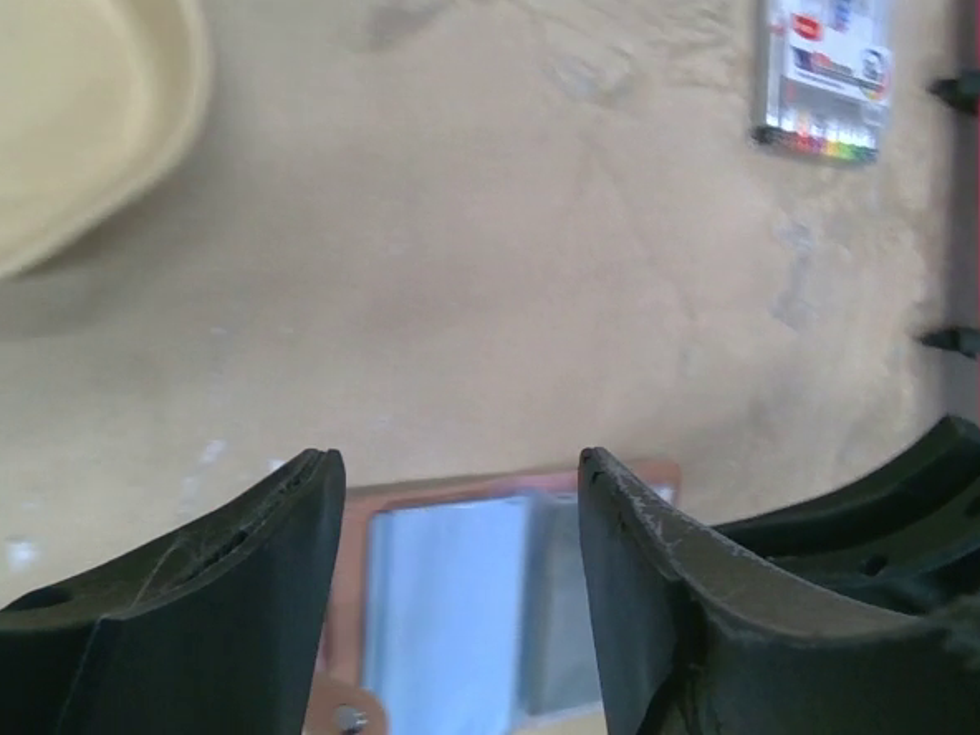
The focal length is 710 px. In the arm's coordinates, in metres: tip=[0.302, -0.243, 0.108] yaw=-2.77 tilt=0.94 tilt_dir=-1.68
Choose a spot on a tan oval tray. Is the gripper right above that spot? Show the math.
Tan oval tray: pixel (0, 65)
Spot straight below the gripper: (309, 412)
Error right in the image ≈ -0.081 m
Error up in the image ≈ 0.094 m
Image right, in the arm's axes = (cos(yaw), sin(yaw)) = (cos(-2.77), sin(-2.77)) = (-0.932, -0.363)
Image up, in the arm's axes = (-sin(yaw), cos(yaw)) = (0.363, -0.932)
Move = error right * image right + error up * image up = -0.081 * (-0.932, -0.363) + 0.094 * (0.363, -0.932) = (0.110, -0.058) m
Target = tip + move = (0.302, -0.243) + (0.110, -0.058) = (0.412, -0.301) m
Distance to move = sqrt(0.110^2 + (-0.058)^2) = 0.124 m
Lined up (within 0.02 m)? 0.124 >= 0.02, so no
